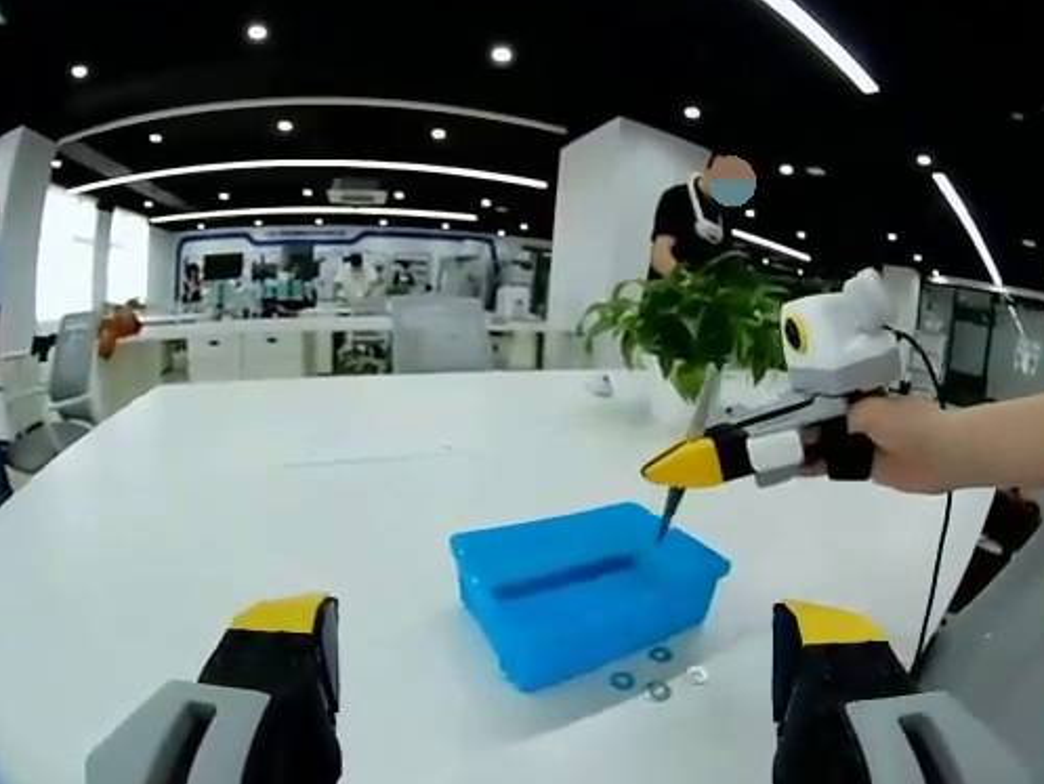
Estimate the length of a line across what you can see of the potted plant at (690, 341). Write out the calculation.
Actual size ≈ 21.1 cm
Opposite edges: (671, 273), (702, 385)
Apparent size = sqrt((702 - 671)^2 + (385 - 273)^2) = 116 px
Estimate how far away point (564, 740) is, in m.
0.184
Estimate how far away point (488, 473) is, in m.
0.546
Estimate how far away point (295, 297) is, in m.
4.560
